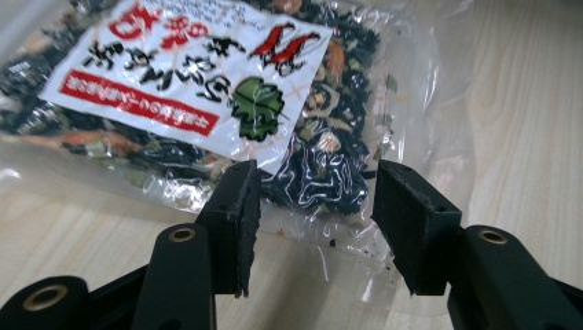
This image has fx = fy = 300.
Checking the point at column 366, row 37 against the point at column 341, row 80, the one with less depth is the point at column 341, row 80.
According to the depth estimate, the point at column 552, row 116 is 174 mm from the camera.
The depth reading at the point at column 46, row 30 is 163 mm.
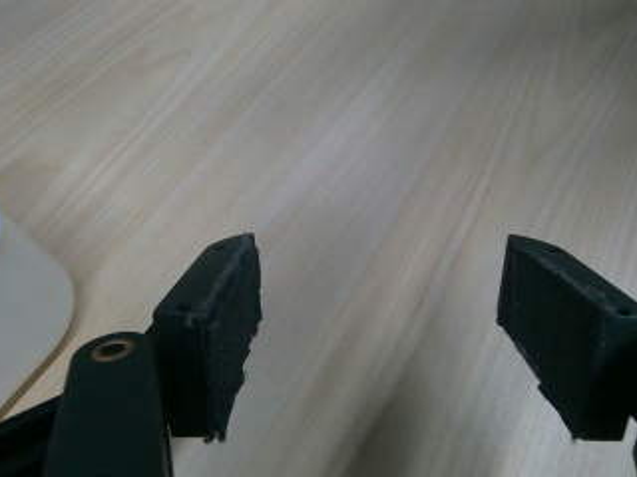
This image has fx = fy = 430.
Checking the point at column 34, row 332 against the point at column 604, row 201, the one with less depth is the point at column 34, row 332.
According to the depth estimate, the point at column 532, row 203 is 160 mm from the camera.
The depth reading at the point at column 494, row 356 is 136 mm.
